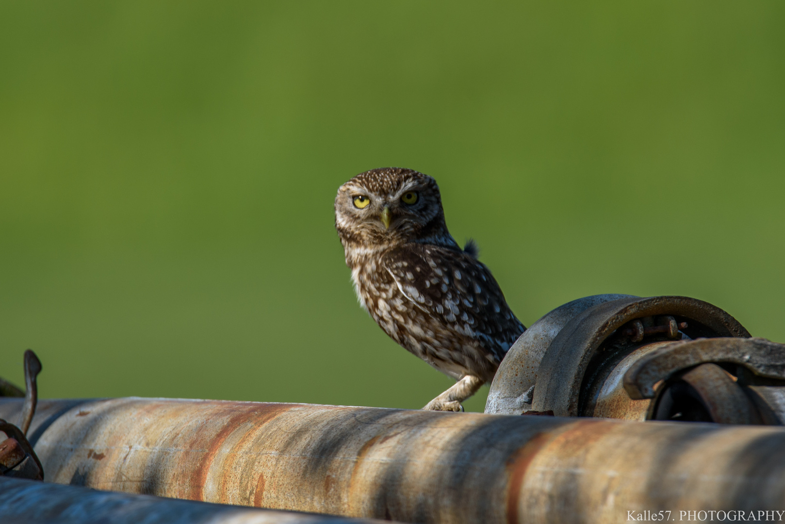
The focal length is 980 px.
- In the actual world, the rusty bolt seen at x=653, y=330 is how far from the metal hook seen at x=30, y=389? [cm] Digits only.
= 39.4
